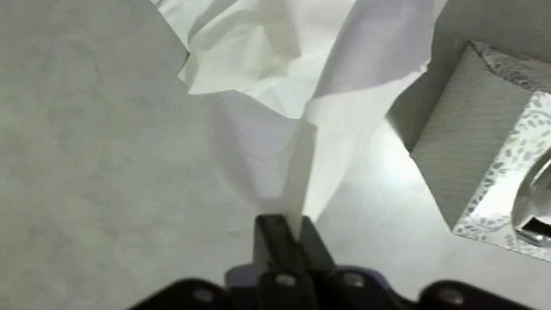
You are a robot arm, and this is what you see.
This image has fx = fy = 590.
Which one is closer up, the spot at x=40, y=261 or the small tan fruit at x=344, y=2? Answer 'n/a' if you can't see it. n/a
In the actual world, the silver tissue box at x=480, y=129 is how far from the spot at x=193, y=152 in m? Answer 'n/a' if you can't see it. 0.251
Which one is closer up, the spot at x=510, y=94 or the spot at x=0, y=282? spot at x=510, y=94
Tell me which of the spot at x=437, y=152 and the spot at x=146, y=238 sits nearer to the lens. spot at x=437, y=152
